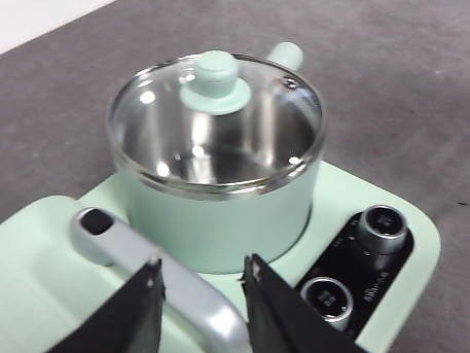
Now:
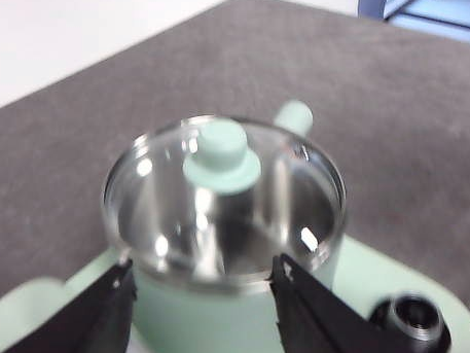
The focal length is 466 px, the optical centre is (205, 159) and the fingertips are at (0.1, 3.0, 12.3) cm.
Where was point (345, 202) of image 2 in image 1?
[324, 123]
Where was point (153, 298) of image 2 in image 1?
[156, 207]
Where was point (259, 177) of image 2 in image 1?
[249, 104]
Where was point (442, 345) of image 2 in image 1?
[407, 246]
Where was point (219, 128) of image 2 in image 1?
[213, 56]
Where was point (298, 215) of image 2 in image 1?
[282, 141]
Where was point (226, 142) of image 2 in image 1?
[219, 67]
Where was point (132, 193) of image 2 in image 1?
[136, 120]
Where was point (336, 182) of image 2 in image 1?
[318, 107]
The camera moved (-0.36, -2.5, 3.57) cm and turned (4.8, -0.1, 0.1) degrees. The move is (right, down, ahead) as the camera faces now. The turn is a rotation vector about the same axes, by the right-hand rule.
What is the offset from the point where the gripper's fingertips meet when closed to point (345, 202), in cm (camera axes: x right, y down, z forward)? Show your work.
Same point in image 1: (324, 123)
Lens distortion: small
Without the rotation = (324, 123) rotated by (-4.8, 0.1, -0.1) degrees = (324, 162)
Disparity in y = 162 − 202 = -40 px
Pixels from centre = 162 − 159 = 3 px
Depth = (focal length × move down − pixels from centre × move ahead) / disparity = (466 × (-2.5) − 3 × 3.57) / (-40) = (-1165 − 10.71) / (-40) = -1175.71 / (-40) = 29.4 cm
Right of the camera = (x − centre x) × depth / focal length = (345 − 205) × 29.4 / 466 = 8.8 cm
Down from the camera = (y − centre y) × depth / focal length = (202 − 159) × 29.4 / 466 = 2.7 cm
From the fingertips = (right, down, depth) − fingertips = (8.8, 2.7, 29.4) − (0.1, 3.0, 12.3) = (8.7, -0.3, 17.1) cm
Would the fingertips close on that exact spot? no
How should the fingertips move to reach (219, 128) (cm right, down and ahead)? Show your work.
Same point in image 1: (213, 56)
Lens distortion: small
Without the rotation = (213, 56) rotated by (-4.8, 0.1, -0.1) degrees = (214, 96)
Disparity in y = 96 − 128 = -32 px
Pixels from centre = 96 − 159 = -63 px
Depth = (focal length × move down − pixels from centre × move ahead) / disparity = (466 × (-2.5) − (-63) × 3.57) / (-32) = (-1165 − (-224.91)) / (-32) = -940.09 / (-32) = 29.4 cm
Right of the camera = (x − centre x) × depth / focal length = (219 − 205) × 29.4 / 466 = 0.9 cm
Down from the camera = (y − centre y) × depth / focal length = (128 − 159) × 29.4 / 466 = -2.0 cm
From the fingertips = (right, down, depth) − fingertips = (0.9, -2.0, 29.4) − (0.1, 3.0, 12.3) = (0.8, -5.0, 17.1) cm
Would the fingertips close on that exact spot? no
